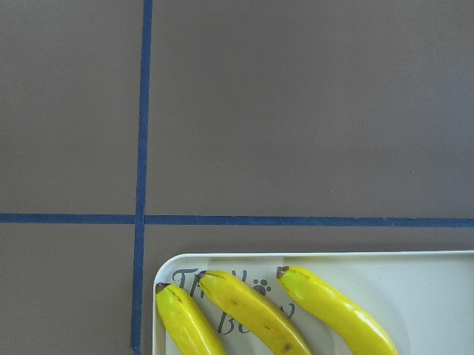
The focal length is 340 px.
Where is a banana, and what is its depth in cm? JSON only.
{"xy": [366, 338], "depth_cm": 33.0}
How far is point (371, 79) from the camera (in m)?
0.396
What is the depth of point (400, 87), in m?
0.397
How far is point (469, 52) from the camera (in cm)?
40.5
